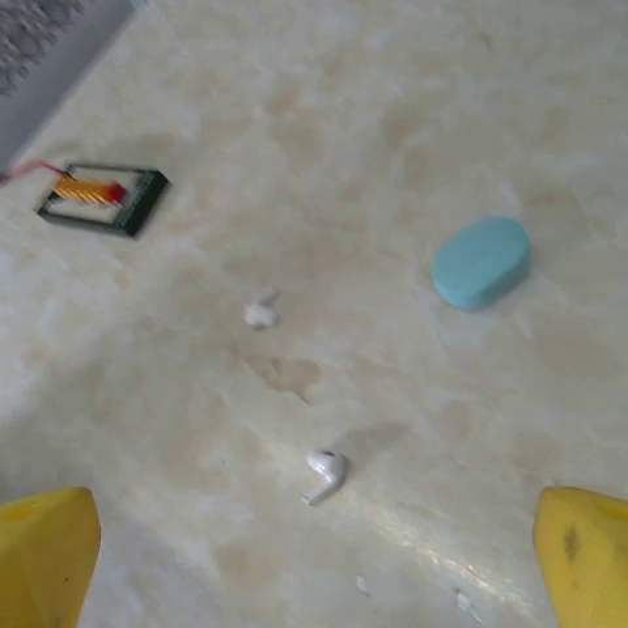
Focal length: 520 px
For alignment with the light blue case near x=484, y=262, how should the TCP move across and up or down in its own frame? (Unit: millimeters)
97 millimeters right; 26 millimeters down

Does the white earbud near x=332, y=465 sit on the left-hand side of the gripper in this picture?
No

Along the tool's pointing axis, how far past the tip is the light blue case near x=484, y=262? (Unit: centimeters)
Around 20.9 centimeters

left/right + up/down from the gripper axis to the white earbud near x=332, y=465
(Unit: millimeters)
10 millimeters right; 126 millimeters down

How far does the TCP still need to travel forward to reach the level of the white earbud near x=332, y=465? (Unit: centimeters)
Around 15.6 centimeters

